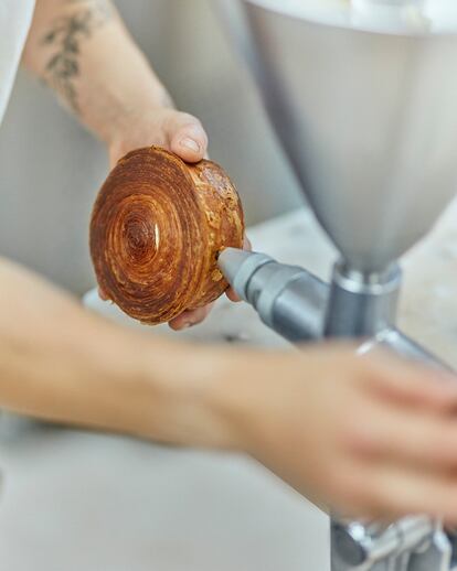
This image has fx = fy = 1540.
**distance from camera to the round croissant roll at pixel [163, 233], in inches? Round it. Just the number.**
37

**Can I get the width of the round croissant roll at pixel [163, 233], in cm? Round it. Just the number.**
10

